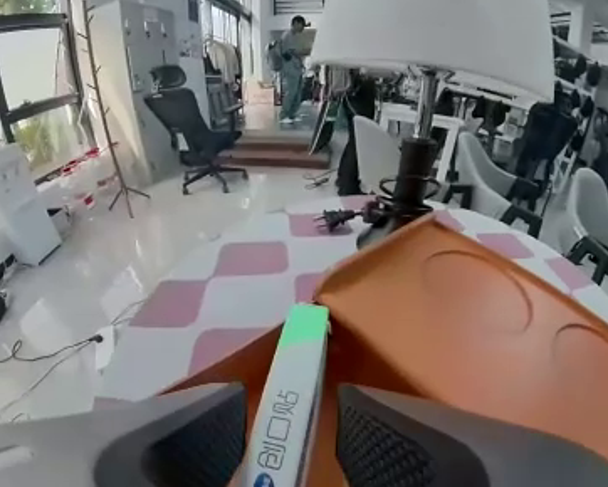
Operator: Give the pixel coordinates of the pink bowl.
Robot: I can't tell, because I don't see any pink bowl.
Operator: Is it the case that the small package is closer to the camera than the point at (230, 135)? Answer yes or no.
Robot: Yes.
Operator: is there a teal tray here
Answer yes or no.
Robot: No.
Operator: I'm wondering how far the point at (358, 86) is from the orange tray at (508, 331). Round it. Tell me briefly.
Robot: Approximately 79 inches.
